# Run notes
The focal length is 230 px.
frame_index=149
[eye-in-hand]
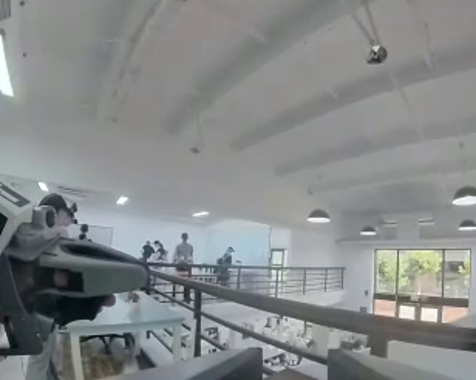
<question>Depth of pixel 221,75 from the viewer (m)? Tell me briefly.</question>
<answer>Close to 3.59m.</answer>
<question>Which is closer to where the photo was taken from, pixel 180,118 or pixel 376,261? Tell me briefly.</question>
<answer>That's pixel 180,118.</answer>
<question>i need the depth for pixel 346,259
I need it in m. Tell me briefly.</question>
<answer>Close to 6.15m.</answer>
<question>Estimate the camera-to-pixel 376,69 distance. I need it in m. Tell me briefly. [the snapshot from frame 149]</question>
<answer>Estimated at 2.89m.</answer>
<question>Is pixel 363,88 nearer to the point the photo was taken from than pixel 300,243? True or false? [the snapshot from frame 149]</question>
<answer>true</answer>
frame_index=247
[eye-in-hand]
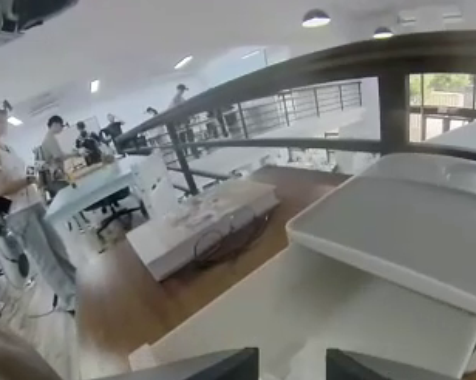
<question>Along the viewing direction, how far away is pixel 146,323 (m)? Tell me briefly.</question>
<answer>0.29m, roughly.</answer>
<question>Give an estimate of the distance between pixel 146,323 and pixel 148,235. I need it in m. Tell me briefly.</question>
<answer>Approximately 0.18m.</answer>
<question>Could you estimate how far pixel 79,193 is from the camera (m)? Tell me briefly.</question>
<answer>I'd estimate 1.49m.</answer>
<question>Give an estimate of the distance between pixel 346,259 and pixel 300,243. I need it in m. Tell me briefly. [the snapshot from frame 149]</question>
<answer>It's about 1.62m.</answer>
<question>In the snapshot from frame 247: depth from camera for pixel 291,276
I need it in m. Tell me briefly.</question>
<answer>The camera is 0.22m from pixel 291,276.</answer>
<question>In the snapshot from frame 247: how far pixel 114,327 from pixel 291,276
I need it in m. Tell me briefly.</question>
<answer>Approximately 0.27m.</answer>
